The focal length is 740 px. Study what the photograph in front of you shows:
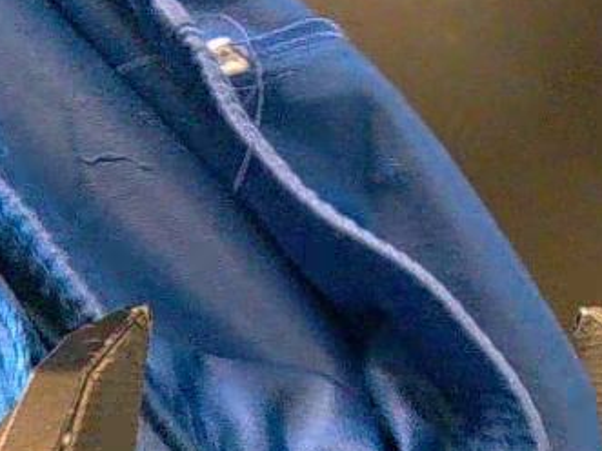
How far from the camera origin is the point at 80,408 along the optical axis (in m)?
0.081

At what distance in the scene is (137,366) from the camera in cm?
10.3

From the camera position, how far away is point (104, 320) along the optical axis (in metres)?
0.107

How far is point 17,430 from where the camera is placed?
8.2 centimetres

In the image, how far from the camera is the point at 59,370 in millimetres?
91

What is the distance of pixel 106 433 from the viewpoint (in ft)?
0.285
